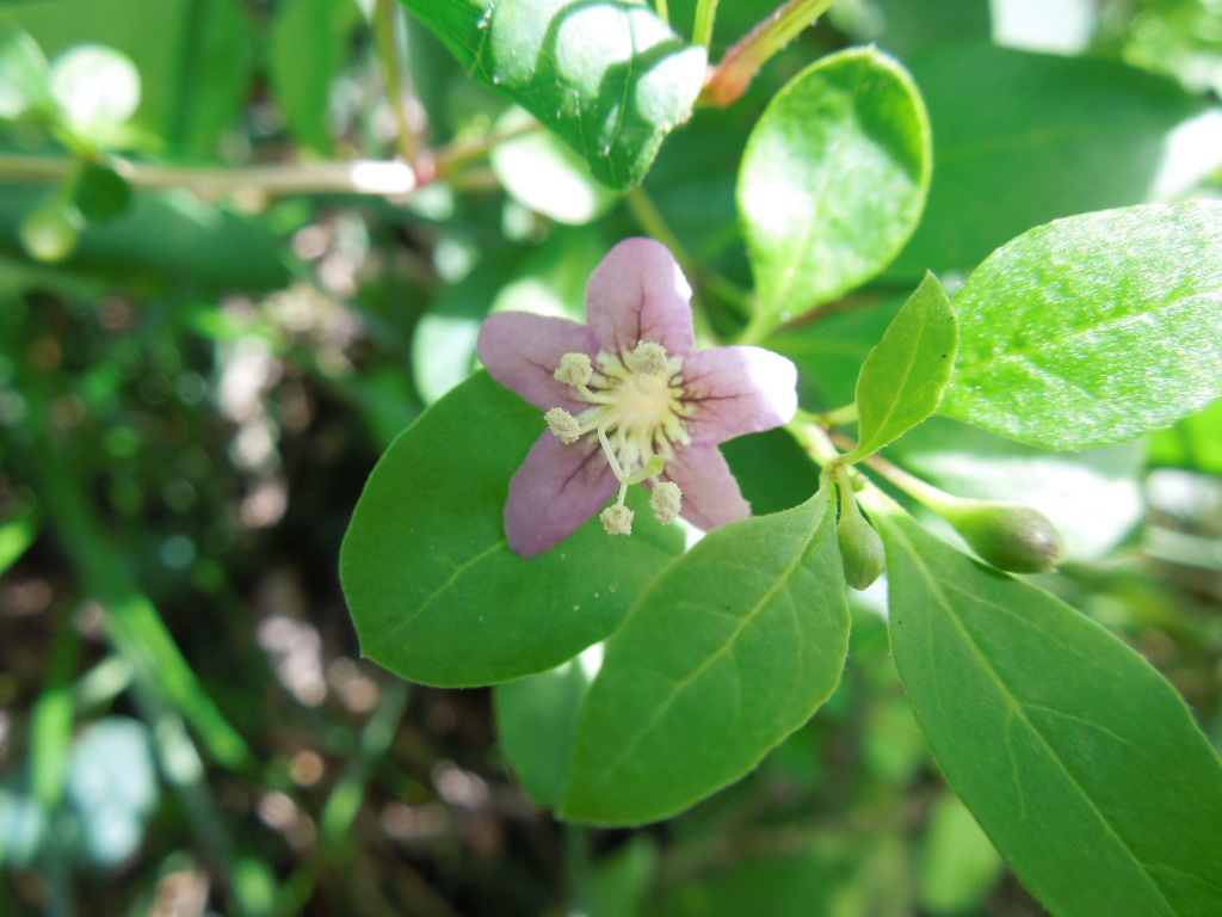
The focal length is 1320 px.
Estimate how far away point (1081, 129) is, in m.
0.081
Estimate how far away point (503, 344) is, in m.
0.060
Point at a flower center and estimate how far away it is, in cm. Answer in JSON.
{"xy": [627, 422], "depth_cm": 6.5}
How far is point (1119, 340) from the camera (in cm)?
5.7
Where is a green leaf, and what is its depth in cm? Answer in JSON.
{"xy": [467, 559], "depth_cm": 5.8}
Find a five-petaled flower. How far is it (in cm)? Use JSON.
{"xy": [630, 402], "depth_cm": 6.5}
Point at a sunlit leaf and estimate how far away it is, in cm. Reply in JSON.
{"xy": [713, 668], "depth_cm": 5.3}
